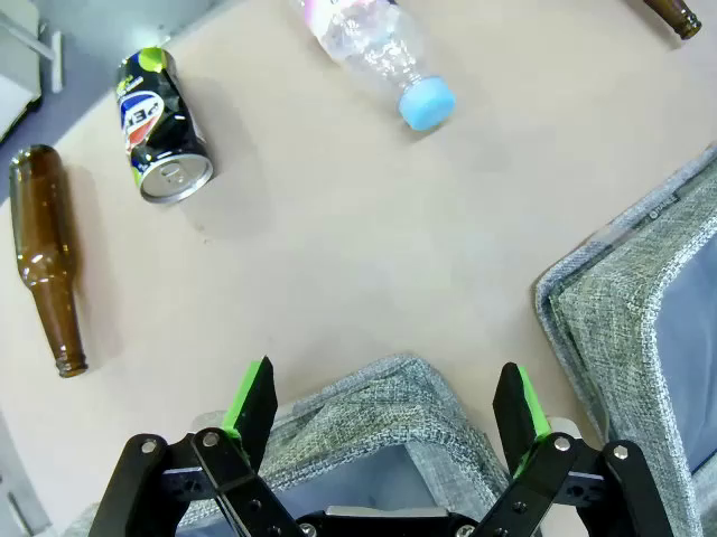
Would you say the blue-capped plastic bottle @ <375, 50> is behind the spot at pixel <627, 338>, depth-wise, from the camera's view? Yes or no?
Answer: yes
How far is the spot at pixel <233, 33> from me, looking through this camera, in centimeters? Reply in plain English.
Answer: In this image, the depth of the spot at pixel <233, 33> is roughly 27.7 centimeters.
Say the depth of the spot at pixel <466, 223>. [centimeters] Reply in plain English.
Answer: Measured from the camera, the spot at pixel <466, 223> is 23.8 centimeters away.
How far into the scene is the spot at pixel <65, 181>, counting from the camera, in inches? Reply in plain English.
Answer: The estimated depth of the spot at pixel <65, 181> from the camera is 11.5 inches.
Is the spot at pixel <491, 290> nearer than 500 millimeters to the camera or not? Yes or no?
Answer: yes
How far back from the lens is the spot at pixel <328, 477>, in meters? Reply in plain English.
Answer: The range from the camera to the spot at pixel <328, 477> is 0.229 meters.
